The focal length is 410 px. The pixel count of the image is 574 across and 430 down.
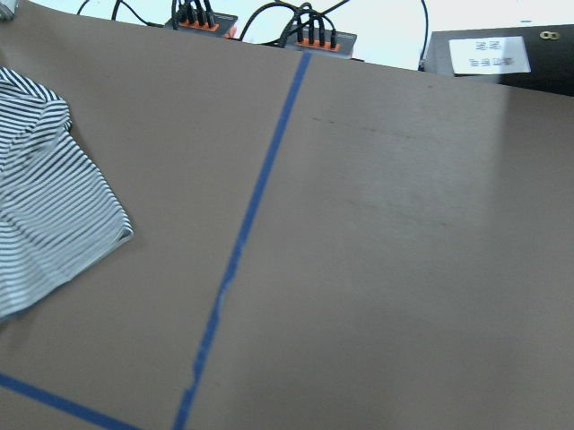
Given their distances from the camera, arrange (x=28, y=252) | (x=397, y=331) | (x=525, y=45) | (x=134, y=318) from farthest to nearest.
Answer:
1. (x=525, y=45)
2. (x=28, y=252)
3. (x=134, y=318)
4. (x=397, y=331)

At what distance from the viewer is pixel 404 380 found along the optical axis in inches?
13.21

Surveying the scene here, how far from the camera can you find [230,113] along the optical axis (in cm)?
44.0

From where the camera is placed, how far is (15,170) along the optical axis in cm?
44.5

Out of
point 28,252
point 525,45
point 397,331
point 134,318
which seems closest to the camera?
point 397,331

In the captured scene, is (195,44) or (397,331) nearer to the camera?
(397,331)

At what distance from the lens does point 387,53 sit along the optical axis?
564 millimetres

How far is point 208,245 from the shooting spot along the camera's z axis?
39.4 cm

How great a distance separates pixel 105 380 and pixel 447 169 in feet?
1.194

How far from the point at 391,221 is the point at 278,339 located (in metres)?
0.147

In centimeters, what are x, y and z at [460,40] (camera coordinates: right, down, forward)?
(19.7, -19.8, 47.3)

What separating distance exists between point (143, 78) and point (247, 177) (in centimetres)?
18.0

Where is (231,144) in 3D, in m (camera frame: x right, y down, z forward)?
(-0.058, -0.071, 0.428)

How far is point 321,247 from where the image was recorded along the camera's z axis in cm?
38.0

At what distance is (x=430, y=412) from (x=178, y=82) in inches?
15.96

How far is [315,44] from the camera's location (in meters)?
0.543

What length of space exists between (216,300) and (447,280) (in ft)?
0.667

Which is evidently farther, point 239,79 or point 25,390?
point 239,79

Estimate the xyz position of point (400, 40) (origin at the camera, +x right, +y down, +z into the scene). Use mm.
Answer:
(154, -238, 569)

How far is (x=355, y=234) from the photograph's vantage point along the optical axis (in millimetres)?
381

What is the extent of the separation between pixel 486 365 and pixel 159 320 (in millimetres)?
280

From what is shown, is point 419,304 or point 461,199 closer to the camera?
point 419,304

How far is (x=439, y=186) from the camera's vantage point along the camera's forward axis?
0.387 m
